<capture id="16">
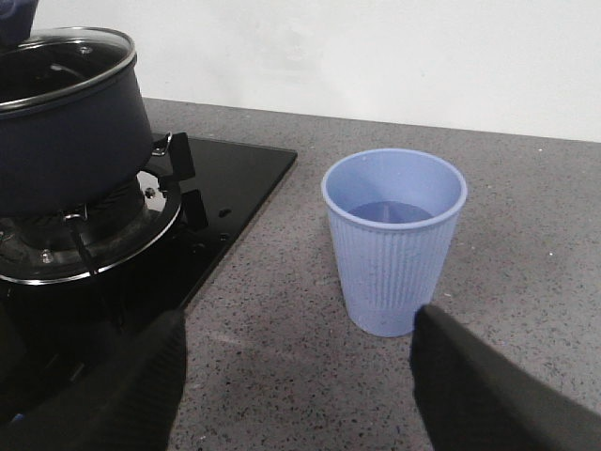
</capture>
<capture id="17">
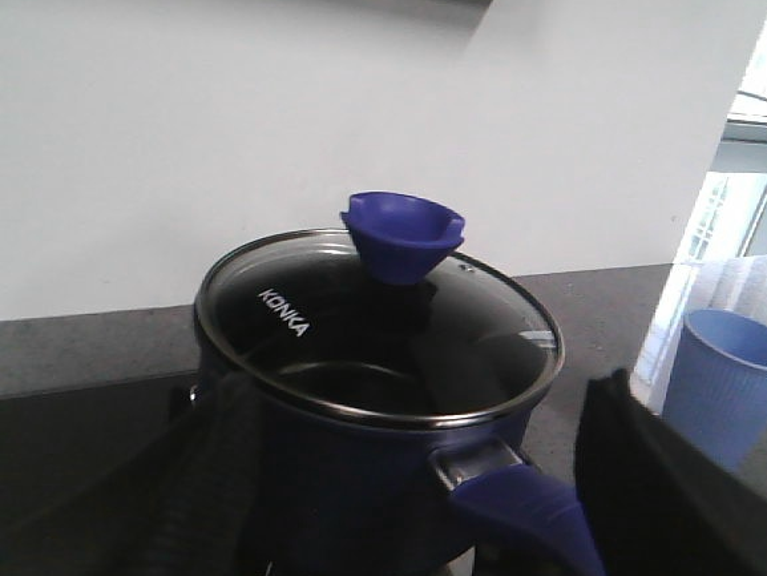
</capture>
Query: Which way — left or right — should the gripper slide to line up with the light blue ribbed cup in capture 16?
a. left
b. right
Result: b
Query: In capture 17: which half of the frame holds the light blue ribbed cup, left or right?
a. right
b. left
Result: a
